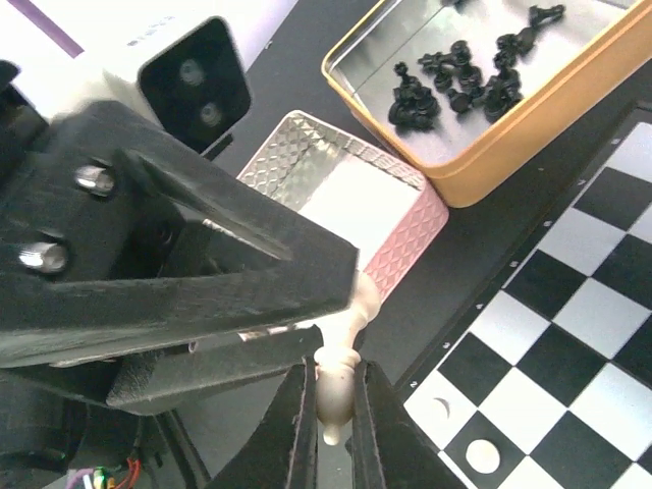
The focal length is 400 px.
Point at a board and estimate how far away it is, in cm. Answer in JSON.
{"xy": [540, 372], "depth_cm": 21.4}
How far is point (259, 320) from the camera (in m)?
0.084
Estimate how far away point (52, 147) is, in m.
0.095
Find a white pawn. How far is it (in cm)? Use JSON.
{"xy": [336, 359], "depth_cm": 8.7}
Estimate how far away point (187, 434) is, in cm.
35.4
